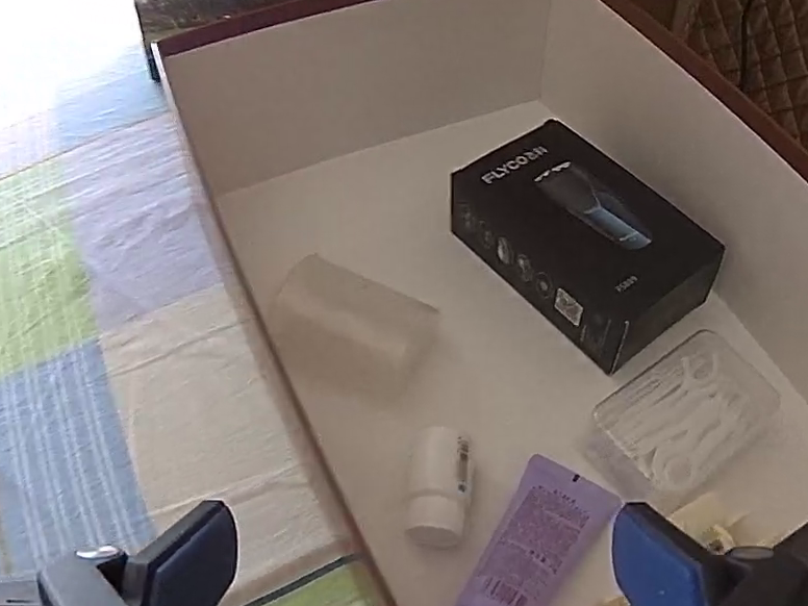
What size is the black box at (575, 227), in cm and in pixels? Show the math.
Actual size ≈ 12.9 cm
Endpoints: (492, 152), (677, 320)
Size in pixels = √((677 - 492)² + (320 - 152)²) = 250 px
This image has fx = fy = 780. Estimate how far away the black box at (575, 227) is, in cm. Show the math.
Distance from the camera = focal length × actual size / size in pixels = 780 × 12.9 / 250 = 40.2 cm
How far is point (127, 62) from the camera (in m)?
0.545
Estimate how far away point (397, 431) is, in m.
0.354
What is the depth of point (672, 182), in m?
0.408
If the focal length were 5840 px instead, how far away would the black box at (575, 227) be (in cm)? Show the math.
Distance from the camera = focal length × actual size / size in pixels = 5840 × 12.9 / 250 = 301.3 cm
